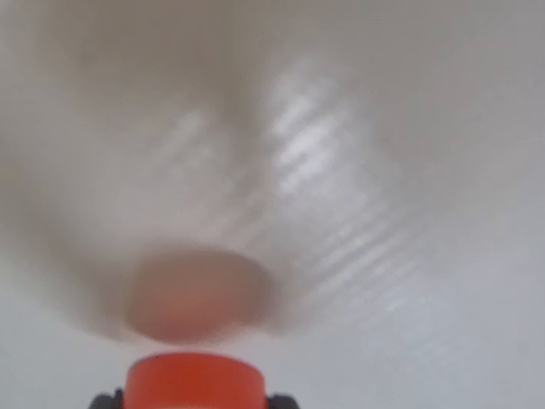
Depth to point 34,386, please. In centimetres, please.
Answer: 11.2cm
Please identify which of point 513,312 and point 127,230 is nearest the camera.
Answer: point 127,230
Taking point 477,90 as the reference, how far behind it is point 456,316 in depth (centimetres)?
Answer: 4.2cm
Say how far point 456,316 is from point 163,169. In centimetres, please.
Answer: 6.8cm
